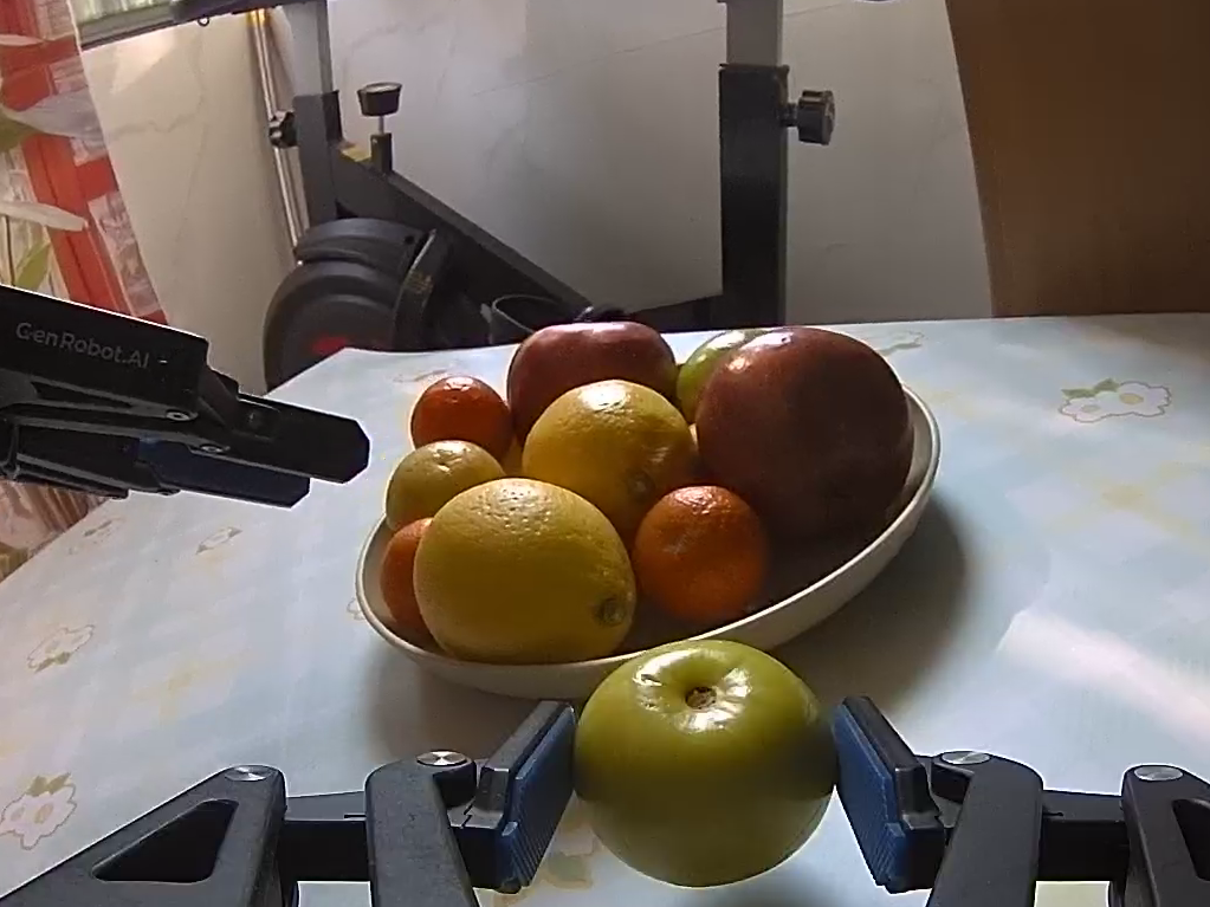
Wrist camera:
If a crop mistakenly cut the part of the cream plate seen at <801, 604> out of the photo, which half was removed, right or left?
[a] left
[b] right

b

If the two were slid sideways, each keeping its distance from the camera, until they overlapped in the picture, which of the green fruit seen at <701, 749> or the small orange seen at <701, 551> would be on top?
[a] the green fruit
[b] the small orange

a

At a constant speed, which of the small orange seen at <701, 551> or the green fruit seen at <701, 749> would the camera reach later if heading straight for it?
[a] the green fruit
[b] the small orange

b

